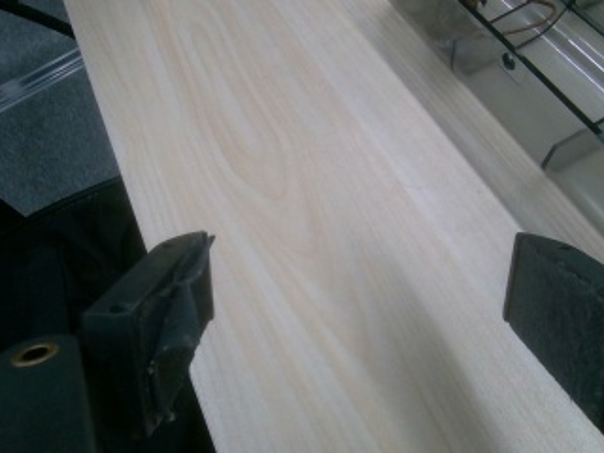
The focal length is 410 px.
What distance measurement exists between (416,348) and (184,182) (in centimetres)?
12.5

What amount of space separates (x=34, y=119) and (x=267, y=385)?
1273 millimetres

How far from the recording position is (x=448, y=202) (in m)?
0.162

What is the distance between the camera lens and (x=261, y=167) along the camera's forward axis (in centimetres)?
18.7

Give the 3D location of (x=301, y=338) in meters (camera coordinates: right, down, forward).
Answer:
(0.000, 0.042, 0.155)

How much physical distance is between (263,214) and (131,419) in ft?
0.385

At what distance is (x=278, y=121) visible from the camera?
0.195m

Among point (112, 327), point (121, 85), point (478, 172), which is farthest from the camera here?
point (121, 85)

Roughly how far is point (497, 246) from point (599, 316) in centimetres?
8.8

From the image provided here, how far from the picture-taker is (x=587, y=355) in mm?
70

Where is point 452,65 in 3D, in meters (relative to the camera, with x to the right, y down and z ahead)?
(0.067, -0.072, 0.180)

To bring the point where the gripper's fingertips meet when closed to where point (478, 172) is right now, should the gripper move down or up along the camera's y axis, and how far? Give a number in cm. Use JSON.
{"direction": "up", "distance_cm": 2.8}

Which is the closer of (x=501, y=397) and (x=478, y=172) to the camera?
(x=501, y=397)

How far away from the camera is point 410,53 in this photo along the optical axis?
0.637 feet

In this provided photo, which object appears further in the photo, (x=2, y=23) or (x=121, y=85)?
(x=2, y=23)

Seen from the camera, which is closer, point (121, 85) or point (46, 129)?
point (121, 85)

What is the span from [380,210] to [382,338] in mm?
51

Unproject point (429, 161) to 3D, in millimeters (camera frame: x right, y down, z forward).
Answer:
(54, -28, 171)

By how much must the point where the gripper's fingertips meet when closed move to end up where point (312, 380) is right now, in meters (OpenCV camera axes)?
(-0.010, 0.049, 0.037)

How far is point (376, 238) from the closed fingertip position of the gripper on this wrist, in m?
0.054

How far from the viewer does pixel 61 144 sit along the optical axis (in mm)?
1091

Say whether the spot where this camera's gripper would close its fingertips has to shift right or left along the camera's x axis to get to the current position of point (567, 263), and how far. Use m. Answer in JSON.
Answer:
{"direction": "right", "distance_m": 0.038}

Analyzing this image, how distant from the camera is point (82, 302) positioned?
0.282 meters

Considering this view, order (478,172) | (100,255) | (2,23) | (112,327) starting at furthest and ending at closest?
(2,23), (100,255), (478,172), (112,327)

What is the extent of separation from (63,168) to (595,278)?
1.196 metres

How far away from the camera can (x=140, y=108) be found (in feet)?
0.712

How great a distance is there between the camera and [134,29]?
24.2 cm
